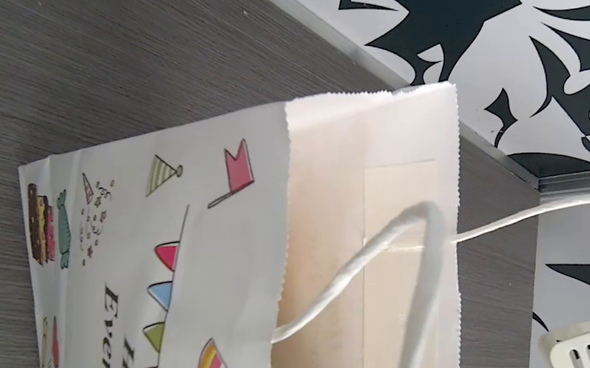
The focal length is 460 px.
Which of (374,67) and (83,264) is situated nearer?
(83,264)

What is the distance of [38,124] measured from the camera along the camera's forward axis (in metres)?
0.373

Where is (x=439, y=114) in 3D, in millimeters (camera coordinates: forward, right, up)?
(152, 50, 22)

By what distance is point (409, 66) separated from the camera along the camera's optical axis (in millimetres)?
627

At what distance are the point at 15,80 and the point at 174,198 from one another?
0.262 m

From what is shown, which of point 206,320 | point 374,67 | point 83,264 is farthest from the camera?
point 374,67

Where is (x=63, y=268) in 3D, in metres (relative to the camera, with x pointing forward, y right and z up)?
(0.267, -0.122, -0.045)

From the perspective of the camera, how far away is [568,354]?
0.280 m

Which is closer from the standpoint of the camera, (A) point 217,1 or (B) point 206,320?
(B) point 206,320

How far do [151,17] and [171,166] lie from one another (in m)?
0.298

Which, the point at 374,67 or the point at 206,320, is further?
the point at 374,67

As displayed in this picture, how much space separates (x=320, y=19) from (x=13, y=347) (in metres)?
0.434

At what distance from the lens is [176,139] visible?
174 mm

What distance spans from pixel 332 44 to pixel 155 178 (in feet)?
1.431

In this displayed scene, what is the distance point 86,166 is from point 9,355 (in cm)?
17.7

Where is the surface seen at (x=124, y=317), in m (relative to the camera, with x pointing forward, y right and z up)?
(0.186, -0.064, -0.050)

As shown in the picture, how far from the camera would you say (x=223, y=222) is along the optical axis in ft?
0.458

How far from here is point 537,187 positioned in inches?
34.68

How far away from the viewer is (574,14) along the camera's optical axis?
48.4cm

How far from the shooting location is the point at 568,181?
844mm

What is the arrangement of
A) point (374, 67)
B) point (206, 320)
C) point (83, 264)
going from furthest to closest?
1. point (374, 67)
2. point (83, 264)
3. point (206, 320)

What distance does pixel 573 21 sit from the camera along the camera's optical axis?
0.495 meters

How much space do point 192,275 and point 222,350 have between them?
1.09 inches
